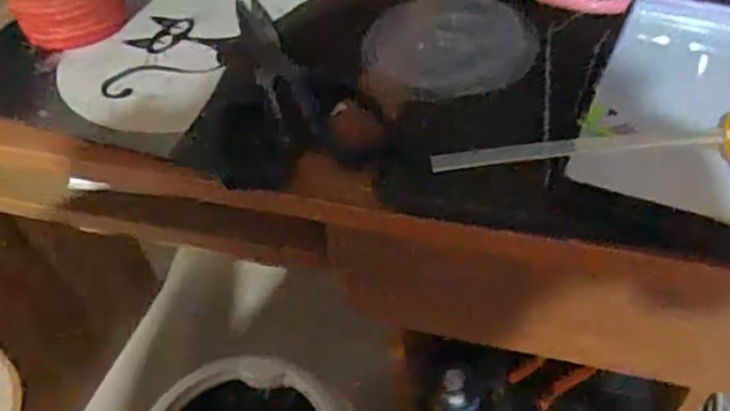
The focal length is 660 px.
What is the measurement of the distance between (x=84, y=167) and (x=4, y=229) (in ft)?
1.582

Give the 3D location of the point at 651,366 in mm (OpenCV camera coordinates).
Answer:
(169, 95, 376)

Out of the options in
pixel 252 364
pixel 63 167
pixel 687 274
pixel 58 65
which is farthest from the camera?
pixel 252 364

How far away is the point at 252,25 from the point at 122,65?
0.083 meters

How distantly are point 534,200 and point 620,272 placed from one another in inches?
2.23

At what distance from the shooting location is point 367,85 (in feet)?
1.231

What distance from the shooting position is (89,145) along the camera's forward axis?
1.233 feet

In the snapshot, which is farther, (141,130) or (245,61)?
(245,61)

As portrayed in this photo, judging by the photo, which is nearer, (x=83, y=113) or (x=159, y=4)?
(x=83, y=113)

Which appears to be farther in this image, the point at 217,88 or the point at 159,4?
the point at 159,4

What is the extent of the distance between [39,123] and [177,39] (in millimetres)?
100

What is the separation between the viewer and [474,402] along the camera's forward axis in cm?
71.8

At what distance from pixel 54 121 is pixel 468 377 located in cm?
50.4

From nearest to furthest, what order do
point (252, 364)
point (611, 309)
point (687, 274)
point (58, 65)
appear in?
point (687, 274) → point (611, 309) → point (58, 65) → point (252, 364)

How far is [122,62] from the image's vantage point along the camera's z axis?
0.422 m

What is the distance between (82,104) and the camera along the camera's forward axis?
0.398 metres

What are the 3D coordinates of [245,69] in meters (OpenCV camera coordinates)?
(-0.071, -0.081, 0.406)

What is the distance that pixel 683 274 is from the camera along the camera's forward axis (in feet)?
0.979

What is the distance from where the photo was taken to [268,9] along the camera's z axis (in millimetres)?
451

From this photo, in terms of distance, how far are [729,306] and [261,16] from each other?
326mm

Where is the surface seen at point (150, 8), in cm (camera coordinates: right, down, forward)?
(-14.3, -13.2, 46.1)

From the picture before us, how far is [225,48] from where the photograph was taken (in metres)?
0.427

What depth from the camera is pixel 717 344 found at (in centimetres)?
34.1
